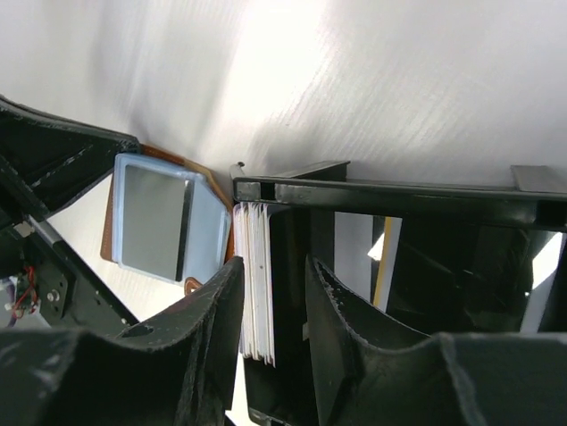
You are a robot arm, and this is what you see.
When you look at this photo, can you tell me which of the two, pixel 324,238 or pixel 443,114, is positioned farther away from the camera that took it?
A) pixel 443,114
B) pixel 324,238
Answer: B
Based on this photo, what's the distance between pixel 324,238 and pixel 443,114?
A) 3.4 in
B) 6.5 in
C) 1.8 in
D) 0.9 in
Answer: A
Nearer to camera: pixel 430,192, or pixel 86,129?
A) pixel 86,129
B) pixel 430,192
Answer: B
